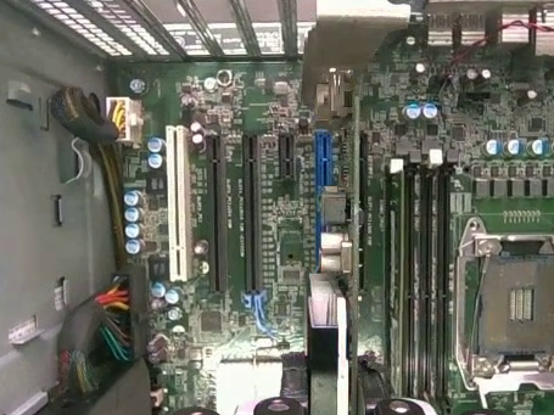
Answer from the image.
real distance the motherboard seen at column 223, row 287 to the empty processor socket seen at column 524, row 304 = 176mm
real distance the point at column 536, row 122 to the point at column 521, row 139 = 12mm
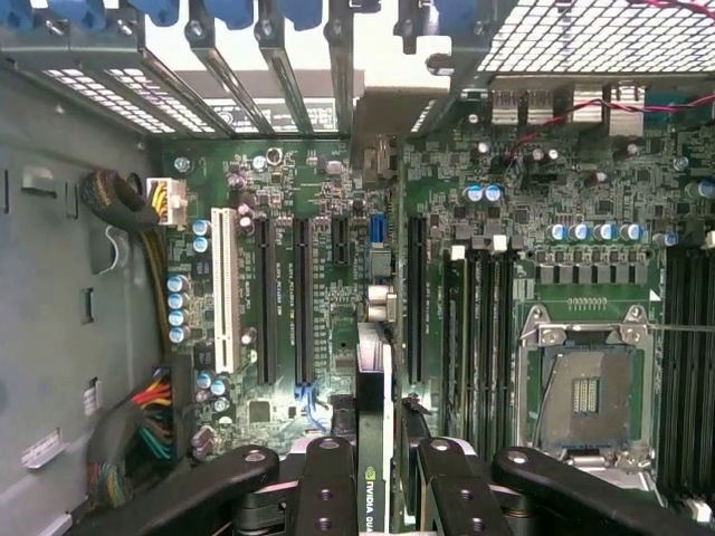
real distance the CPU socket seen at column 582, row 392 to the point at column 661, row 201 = 114mm
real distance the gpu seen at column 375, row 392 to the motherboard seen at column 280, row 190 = 143mm
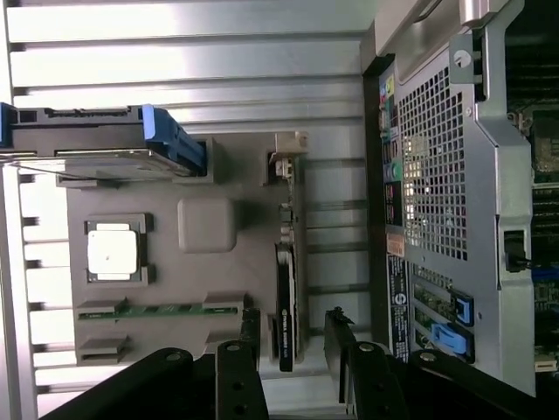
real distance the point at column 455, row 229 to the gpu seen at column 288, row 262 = 109mm
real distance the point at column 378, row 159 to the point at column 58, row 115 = 243mm
